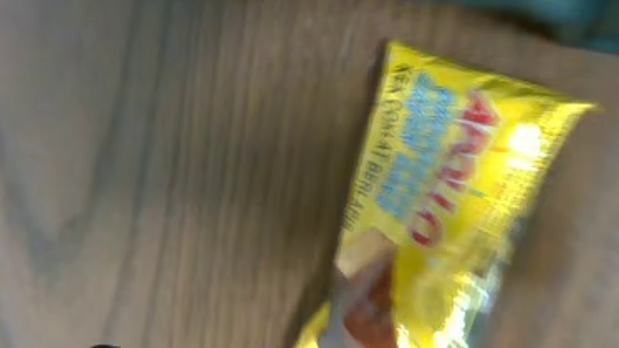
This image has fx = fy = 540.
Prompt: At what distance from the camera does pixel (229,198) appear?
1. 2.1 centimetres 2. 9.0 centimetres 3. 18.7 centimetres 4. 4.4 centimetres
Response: 3

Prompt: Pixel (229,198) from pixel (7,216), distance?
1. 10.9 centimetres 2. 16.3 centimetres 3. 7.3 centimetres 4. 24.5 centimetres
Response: 1

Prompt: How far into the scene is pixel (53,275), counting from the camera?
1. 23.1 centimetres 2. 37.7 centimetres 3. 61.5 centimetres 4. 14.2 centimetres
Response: 1

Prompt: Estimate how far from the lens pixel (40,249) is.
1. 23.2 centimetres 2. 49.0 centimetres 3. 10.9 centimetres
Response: 1

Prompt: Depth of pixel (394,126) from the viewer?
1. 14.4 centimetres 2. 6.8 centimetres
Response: 1

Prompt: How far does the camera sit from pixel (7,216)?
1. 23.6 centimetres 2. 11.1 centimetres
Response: 1

